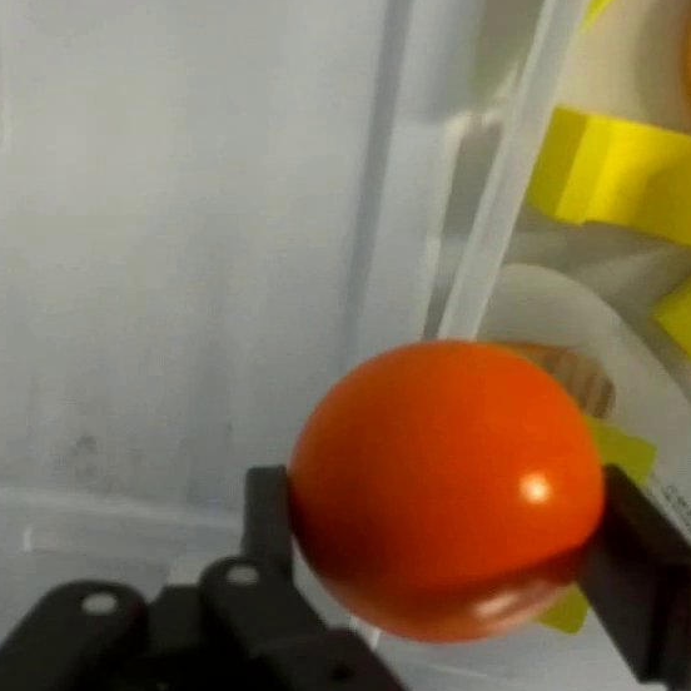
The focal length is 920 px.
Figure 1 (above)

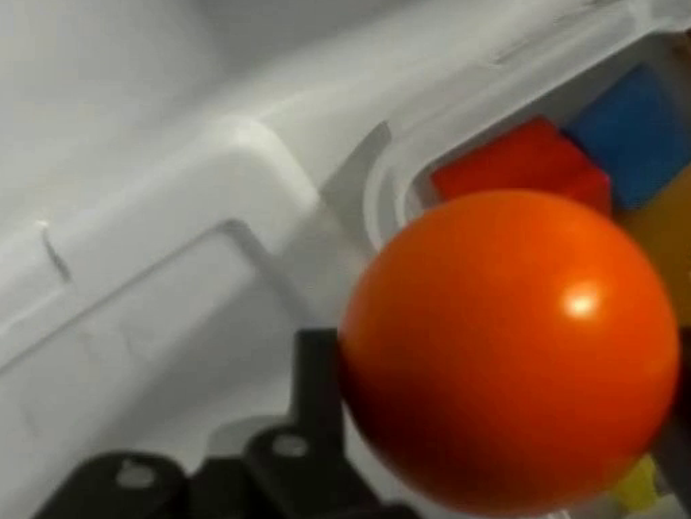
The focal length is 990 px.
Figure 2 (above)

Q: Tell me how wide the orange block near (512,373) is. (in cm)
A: about 5.0 centimetres
